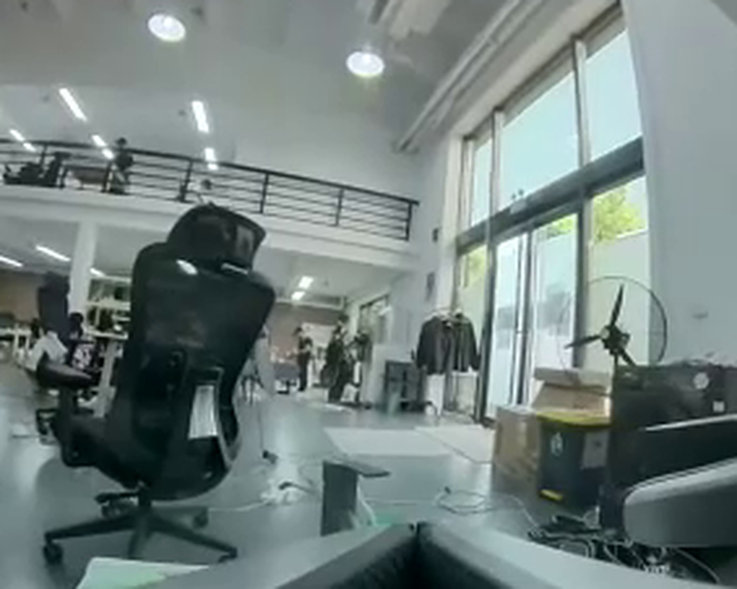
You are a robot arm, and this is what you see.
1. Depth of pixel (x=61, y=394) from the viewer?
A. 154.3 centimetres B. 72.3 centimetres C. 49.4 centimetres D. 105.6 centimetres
D. 105.6 centimetres
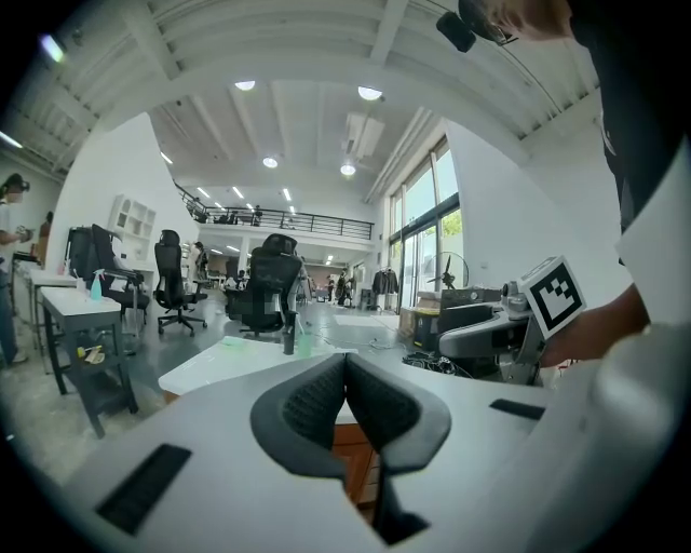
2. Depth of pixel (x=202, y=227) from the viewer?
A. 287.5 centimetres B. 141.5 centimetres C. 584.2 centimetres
C. 584.2 centimetres
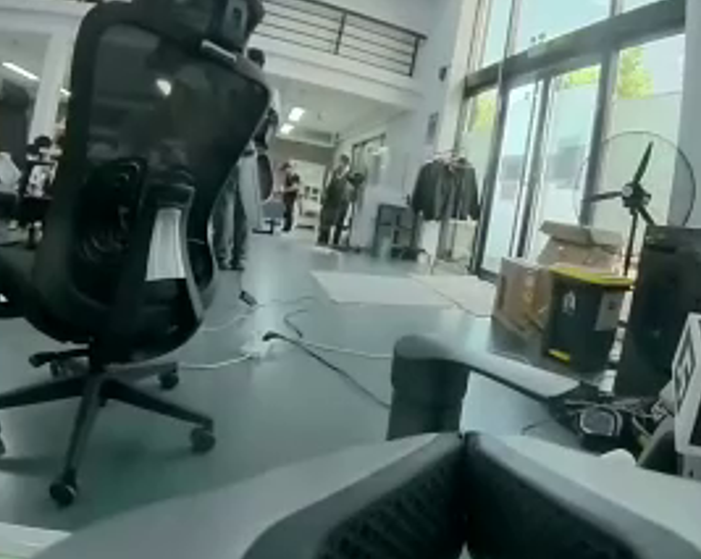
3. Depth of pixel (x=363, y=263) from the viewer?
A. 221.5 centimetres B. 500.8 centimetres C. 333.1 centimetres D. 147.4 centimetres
B. 500.8 centimetres
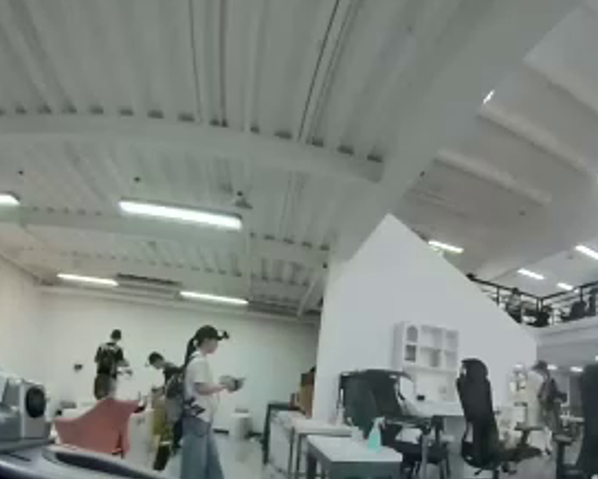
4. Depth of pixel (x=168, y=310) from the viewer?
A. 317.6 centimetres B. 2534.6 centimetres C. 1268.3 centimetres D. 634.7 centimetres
D. 634.7 centimetres
